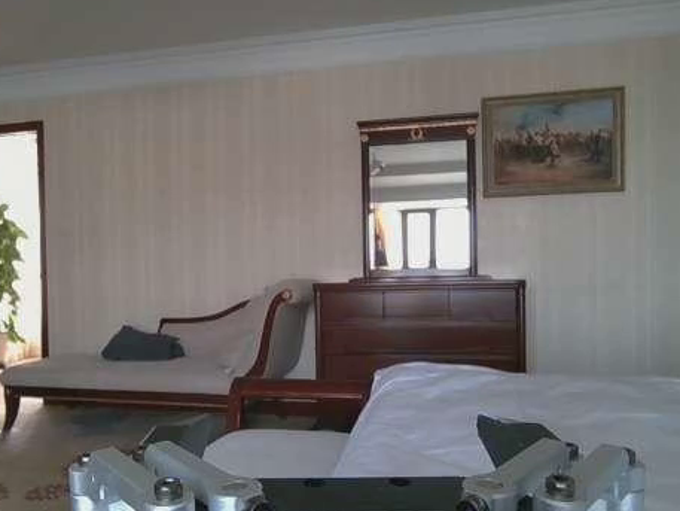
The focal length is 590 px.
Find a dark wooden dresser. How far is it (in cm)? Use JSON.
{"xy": [375, 325], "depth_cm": 315.6}
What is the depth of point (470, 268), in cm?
341.8
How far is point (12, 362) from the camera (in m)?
4.947
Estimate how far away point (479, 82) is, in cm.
342.1
